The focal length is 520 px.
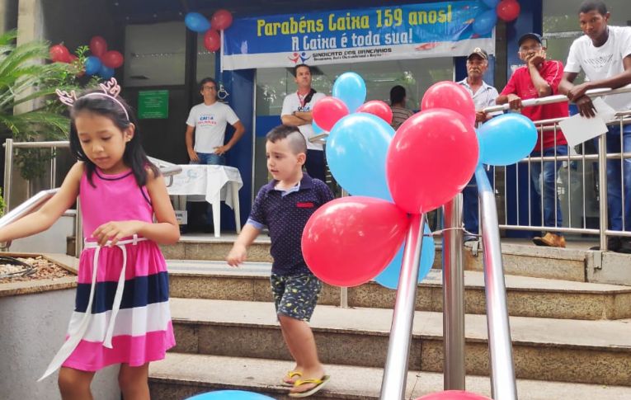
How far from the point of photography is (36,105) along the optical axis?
6594 millimetres

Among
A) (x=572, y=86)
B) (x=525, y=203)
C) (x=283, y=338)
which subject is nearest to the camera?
(x=283, y=338)

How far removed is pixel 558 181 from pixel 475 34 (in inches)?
77.5

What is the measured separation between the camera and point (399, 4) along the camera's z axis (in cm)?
658

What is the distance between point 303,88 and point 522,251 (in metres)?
2.90

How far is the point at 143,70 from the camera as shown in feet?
26.3

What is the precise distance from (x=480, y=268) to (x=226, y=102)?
4.55m

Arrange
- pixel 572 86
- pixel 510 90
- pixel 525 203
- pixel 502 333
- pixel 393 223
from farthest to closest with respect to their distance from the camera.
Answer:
pixel 525 203 → pixel 510 90 → pixel 572 86 → pixel 393 223 → pixel 502 333

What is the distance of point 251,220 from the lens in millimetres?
2600

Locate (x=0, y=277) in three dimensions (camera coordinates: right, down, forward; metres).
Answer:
(-1.44, 0.35, 2.38)

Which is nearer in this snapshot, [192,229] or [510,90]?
[510,90]

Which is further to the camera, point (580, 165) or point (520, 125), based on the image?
point (580, 165)

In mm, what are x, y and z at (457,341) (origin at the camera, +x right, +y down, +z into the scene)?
(392, 390, 1442)

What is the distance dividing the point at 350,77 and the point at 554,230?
204cm

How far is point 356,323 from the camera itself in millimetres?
2977

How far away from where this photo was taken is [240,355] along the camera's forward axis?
297 centimetres

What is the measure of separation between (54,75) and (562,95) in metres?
5.65

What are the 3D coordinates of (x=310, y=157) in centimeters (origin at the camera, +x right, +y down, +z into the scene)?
(-5, -47, 568)

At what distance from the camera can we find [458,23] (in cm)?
614

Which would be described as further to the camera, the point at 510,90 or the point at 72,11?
the point at 72,11

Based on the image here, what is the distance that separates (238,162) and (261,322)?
15.3 feet

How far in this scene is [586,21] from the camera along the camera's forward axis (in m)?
3.63

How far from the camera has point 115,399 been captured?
2.58 meters
